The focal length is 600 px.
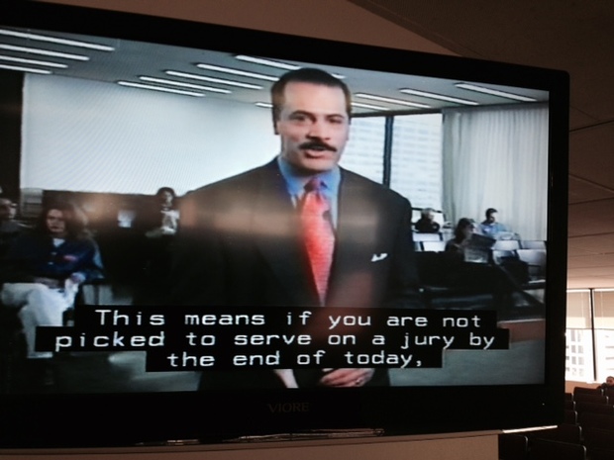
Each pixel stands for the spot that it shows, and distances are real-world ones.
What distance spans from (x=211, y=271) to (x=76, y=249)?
292 millimetres

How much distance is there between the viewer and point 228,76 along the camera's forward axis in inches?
56.1

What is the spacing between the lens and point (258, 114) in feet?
4.65

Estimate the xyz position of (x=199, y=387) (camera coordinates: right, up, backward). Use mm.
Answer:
(-241, -354, -1346)

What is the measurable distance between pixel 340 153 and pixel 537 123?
1.93 feet

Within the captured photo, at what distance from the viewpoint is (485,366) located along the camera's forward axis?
1.55 m

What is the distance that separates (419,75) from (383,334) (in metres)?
0.68

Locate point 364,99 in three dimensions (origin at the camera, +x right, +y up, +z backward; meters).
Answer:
(0.15, 0.33, -1.51)

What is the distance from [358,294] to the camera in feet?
4.78

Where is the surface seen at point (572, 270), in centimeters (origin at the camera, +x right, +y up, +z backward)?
(502, -77, -1131)

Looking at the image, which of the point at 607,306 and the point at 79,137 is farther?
the point at 607,306

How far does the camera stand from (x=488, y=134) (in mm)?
1602

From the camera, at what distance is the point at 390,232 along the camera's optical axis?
149 cm

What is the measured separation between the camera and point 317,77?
4.88 ft

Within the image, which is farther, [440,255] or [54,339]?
[440,255]

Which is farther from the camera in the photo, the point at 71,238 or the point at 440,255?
the point at 440,255

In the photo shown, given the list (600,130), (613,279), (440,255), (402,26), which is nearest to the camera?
(440,255)

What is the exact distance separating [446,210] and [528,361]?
47cm

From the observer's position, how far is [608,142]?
4.03 m

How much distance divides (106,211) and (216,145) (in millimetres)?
283

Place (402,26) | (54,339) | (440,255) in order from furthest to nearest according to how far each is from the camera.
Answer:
(402,26) > (440,255) > (54,339)

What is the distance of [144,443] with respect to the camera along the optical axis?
131cm

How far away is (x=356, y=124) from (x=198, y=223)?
0.46 m
